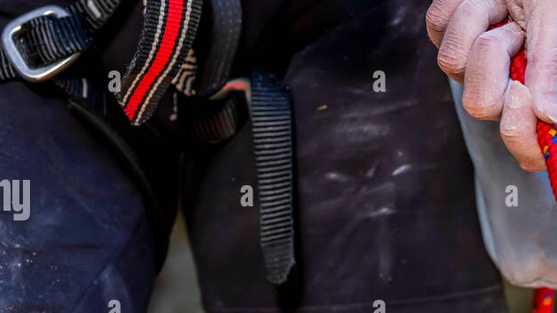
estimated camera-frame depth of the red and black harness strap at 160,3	36 inches
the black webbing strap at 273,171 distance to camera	39 inches
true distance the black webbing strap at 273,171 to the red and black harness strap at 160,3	5 inches
